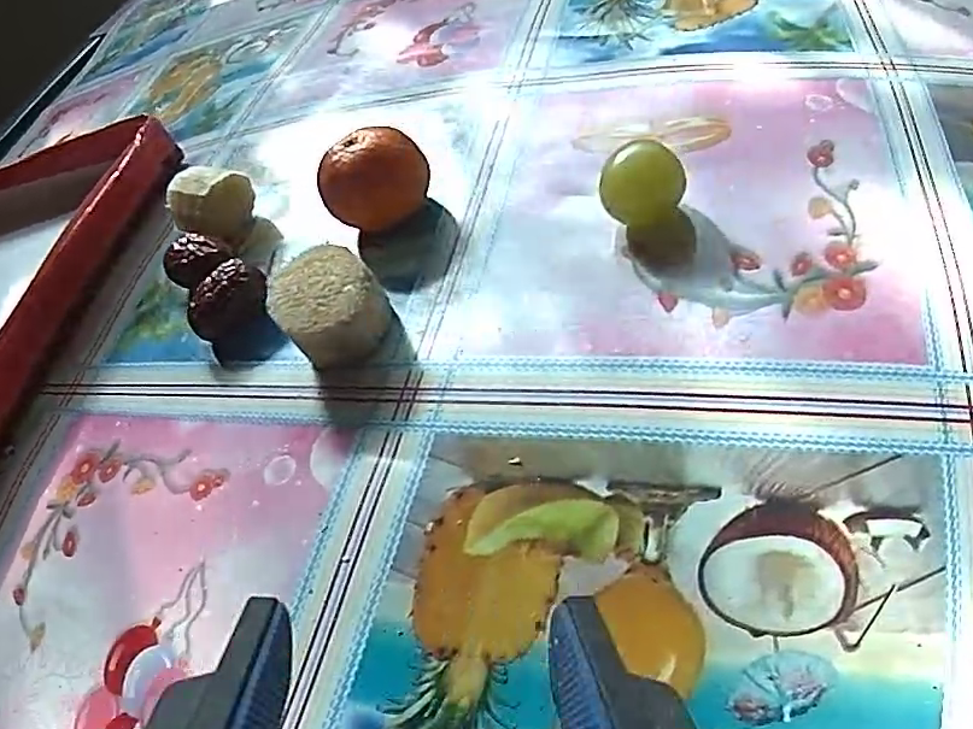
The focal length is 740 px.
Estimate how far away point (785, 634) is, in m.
0.127
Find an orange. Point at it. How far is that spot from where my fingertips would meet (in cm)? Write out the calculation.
Where the fingertips would meet: at (422, 637), depth: about 12.9 cm
Orange: at (374, 180), depth: about 22.0 cm
Forward = object depth - fingertip depth = 22.0 - 12.9 = 9.1 cm
Right of the fingertips: about -1.4 cm
Down from the fingertips: about -11.5 cm
Distance = sqrt(forward^2 + right^2 + down^2) = sqrt(9.1^2 + (-1.4)^2 + (-11.5)^2) = 14.7 cm
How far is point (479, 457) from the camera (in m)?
0.177
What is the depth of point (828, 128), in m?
0.195
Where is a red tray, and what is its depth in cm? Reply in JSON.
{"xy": [133, 158], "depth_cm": 29.5}
